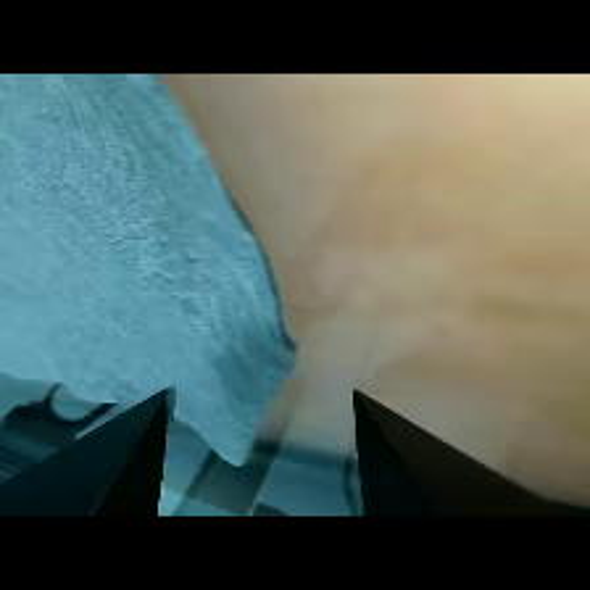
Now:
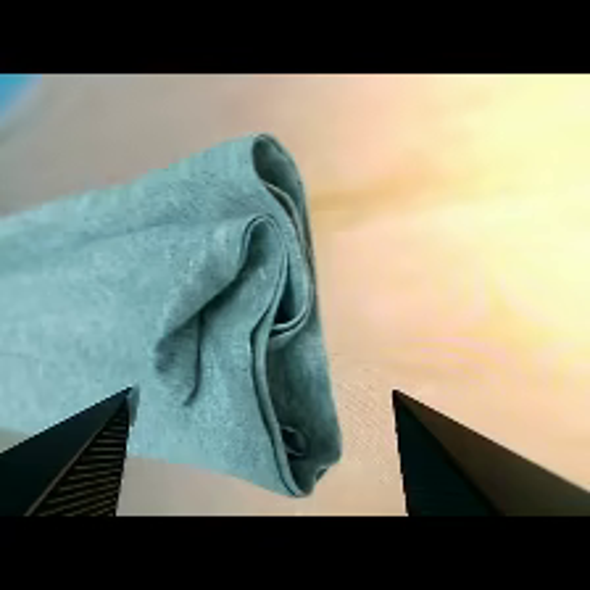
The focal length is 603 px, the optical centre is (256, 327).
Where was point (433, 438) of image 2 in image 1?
on the gripper
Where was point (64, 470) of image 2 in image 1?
on the gripper
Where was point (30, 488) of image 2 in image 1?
on the gripper
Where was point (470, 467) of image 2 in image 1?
on the gripper
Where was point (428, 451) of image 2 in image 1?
on the gripper
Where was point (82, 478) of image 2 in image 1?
on the gripper
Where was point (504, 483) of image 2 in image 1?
on the gripper
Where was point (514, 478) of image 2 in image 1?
on the gripper
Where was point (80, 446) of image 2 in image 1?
on the gripper
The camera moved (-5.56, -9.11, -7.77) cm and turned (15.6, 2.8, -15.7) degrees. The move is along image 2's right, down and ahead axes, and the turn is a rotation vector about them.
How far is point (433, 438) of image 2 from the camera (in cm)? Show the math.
Match in image 1: it moves with the camera, so can't triangulate
Estimated depth: about 13.7 cm
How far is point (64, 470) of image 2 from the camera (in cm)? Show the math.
Match in image 1: it moves with the camera, so can't triangulate
Estimated depth: about 12.1 cm
